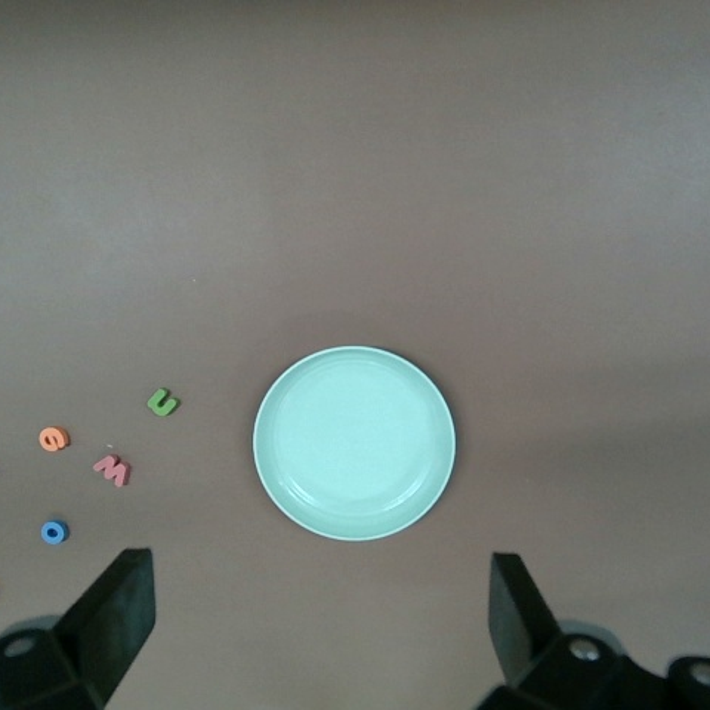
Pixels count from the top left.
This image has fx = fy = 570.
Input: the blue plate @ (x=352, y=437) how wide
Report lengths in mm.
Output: 197 millimetres, roughly.
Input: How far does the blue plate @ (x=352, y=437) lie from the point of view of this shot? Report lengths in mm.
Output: About 581 millimetres.
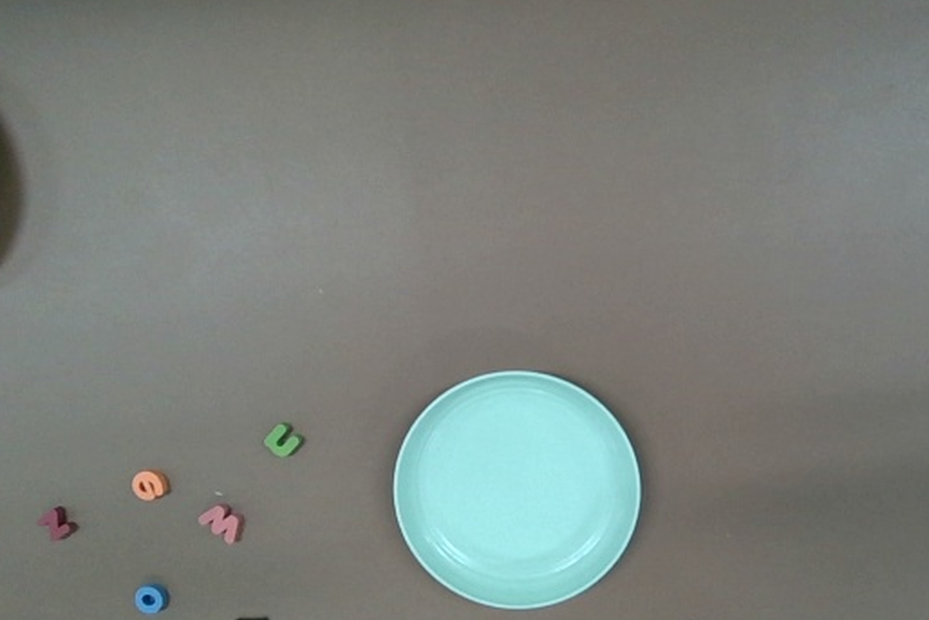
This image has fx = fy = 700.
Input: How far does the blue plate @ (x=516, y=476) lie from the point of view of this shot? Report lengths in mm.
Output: About 580 millimetres.
